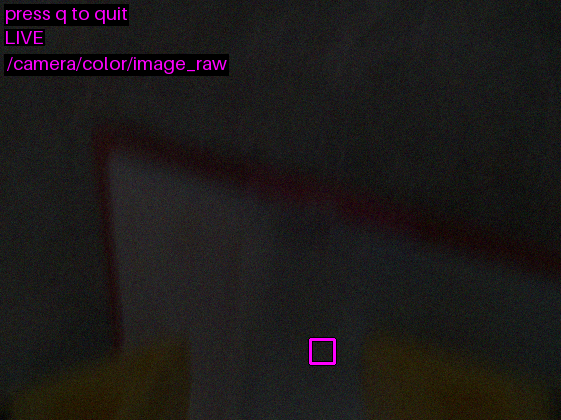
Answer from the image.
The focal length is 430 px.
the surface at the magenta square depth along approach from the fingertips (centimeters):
0.7
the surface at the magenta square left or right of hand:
right
